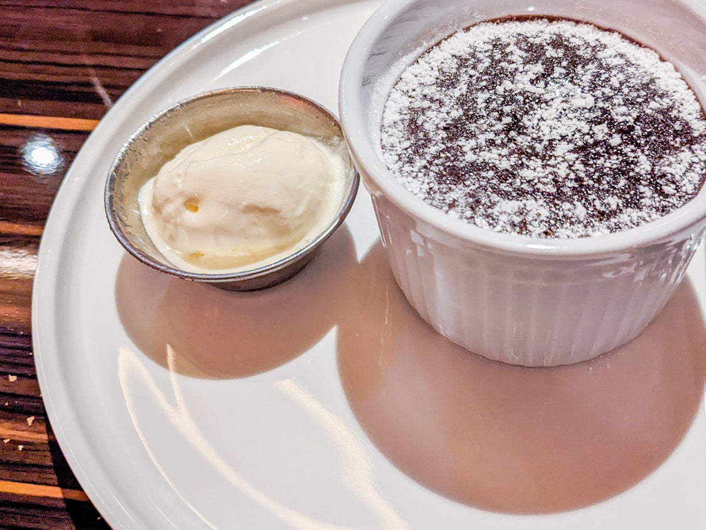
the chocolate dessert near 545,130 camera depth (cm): 24
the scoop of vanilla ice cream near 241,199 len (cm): 5
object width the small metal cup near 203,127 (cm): 6
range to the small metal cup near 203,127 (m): 0.27
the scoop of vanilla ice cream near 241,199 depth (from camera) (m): 0.24
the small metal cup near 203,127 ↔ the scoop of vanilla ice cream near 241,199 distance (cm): 3
